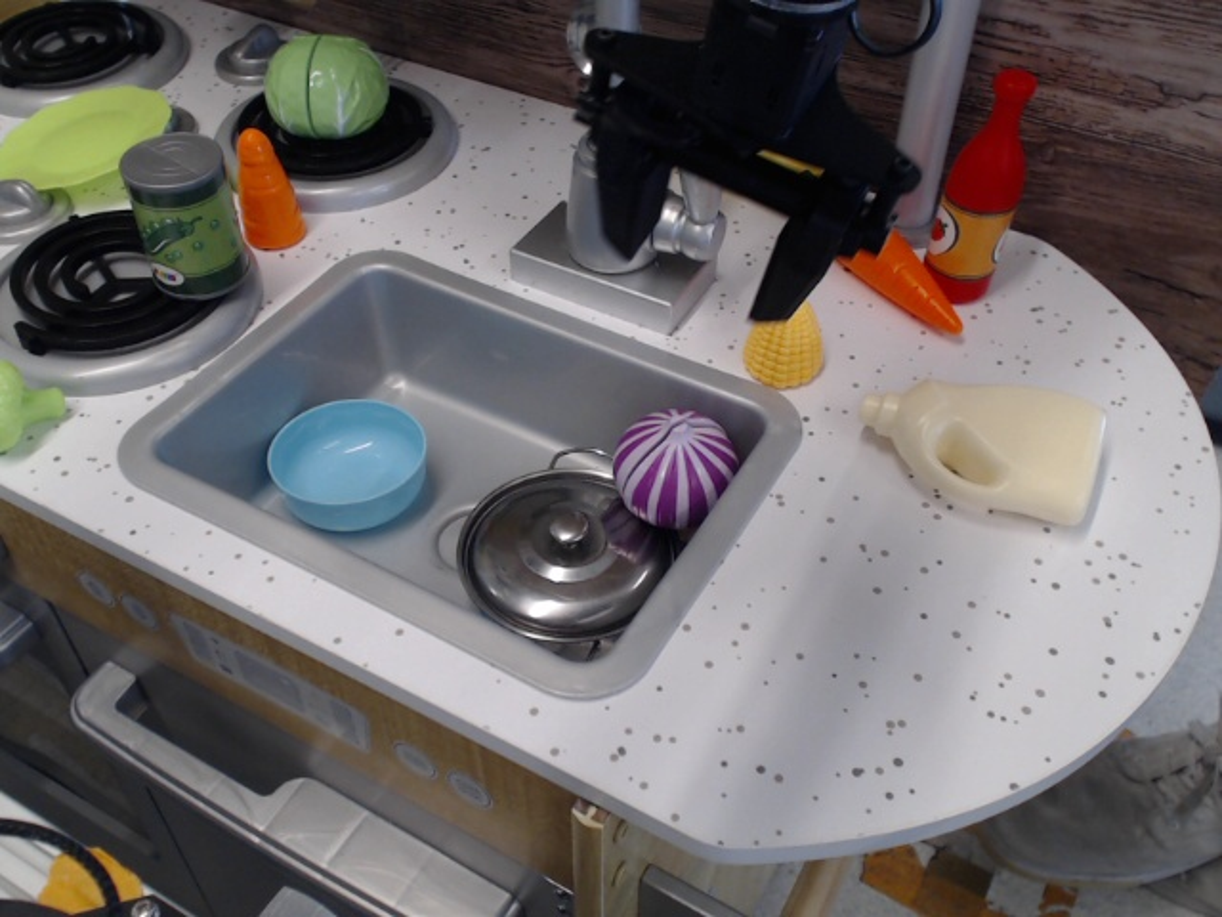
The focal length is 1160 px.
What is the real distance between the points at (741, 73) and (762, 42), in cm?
1.2
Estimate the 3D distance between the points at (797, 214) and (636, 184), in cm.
5.2
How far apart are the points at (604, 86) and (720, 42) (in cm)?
5.1
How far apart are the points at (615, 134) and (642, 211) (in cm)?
3.9
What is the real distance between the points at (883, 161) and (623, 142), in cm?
7.4
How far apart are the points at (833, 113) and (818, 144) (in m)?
0.014
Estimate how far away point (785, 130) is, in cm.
31.2
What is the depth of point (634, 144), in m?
0.335
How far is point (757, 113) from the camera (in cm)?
31.0
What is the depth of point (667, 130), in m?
0.340
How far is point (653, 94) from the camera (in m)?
0.325
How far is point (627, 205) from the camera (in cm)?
35.4
